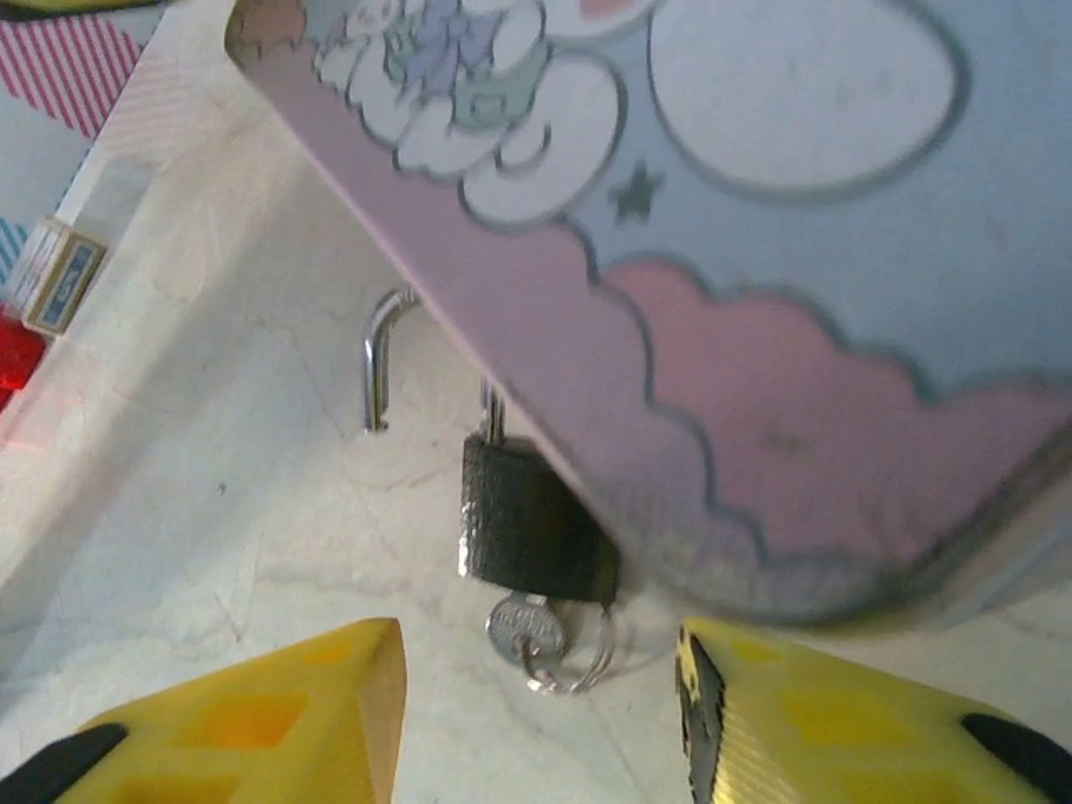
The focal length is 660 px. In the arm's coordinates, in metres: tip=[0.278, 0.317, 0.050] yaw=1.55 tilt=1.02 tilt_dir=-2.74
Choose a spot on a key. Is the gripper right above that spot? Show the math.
Key: at (523, 633)
Where the gripper would land: (653, 664)
Gap right in the image ≈ -0.027 m
Gap up in the image ≈ 0.007 m
Image right, in the arm's axes = (cos(yaw), sin(yaw)) = (cos(1.55), sin(1.55)) = (0.021, 1.000)
Image up, in the arm's axes = (-sin(yaw), cos(yaw)) = (-1.000, 0.021)
Move = gap right × image right + gap up × image up = -0.027 × (0.021, 1.000) + 0.007 × (-1.000, 0.021) = (-0.008, -0.027) m
Goal = tip + move = (0.278, 0.317) + (-0.008, -0.027) = (0.270, 0.290) m
Length of the move = √((-0.008)² + (-0.027)²) = 0.028 m
Lined up (within 0.02 m)? 0.028 ≥ 0.02, so no
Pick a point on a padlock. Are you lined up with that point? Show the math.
Padlock: at (533, 523)
Where the gripper would land: (653, 664)
Gap right in the image ≈ -0.013 m
Gap up in the image ≈ 0.025 m
Image right, in the arm's axes = (cos(yaw), sin(yaw)) = (cos(1.55), sin(1.55)) = (0.021, 1.000)
Image up, in the arm's axes = (-sin(yaw), cos(yaw)) = (-1.000, 0.021)
Move = gap right × image right + gap up × image up = -0.013 × (0.021, 1.000) + 0.025 × (-1.000, 0.021) = (-0.025, -0.012) m
Goal = tip + move = (0.278, 0.317) + (-0.025, -0.012) = (0.253, 0.305) m
Length of the move = √((-0.025)² + (-0.012)²) = 0.028 m
Lined up (within 0.02 m)? 0.028 ≥ 0.02, so no
